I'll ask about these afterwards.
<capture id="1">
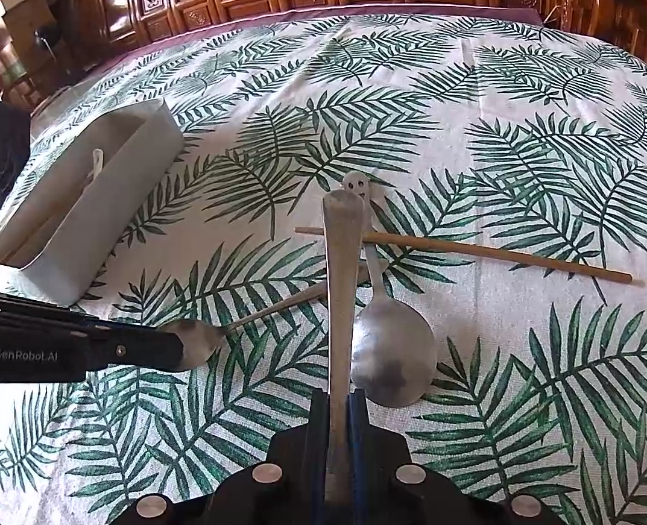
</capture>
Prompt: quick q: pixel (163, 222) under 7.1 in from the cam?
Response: no

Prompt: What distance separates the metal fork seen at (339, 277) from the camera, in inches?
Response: It's roughly 6.0 in from the lens.

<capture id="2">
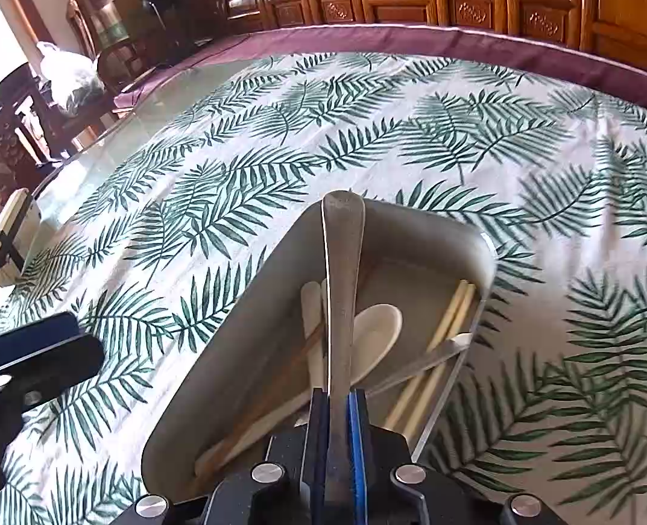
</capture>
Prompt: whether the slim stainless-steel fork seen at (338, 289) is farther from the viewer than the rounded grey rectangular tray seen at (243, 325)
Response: no

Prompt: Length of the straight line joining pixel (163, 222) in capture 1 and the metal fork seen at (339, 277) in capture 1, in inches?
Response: They're about 7.2 in apart.

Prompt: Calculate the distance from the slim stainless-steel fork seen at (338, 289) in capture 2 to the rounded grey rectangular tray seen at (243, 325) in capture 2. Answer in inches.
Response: About 3.1 in apart.

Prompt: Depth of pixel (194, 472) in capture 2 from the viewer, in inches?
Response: 7.3 in.

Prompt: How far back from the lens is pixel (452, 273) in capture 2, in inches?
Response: 8.9 in, roughly.

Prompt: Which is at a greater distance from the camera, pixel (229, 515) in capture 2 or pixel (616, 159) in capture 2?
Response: Probably pixel (616, 159) in capture 2.

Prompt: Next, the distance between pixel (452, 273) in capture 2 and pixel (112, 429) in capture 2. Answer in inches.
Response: Around 10.5 in, point to point.

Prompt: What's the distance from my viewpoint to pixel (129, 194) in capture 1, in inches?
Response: It's 10.9 in away.

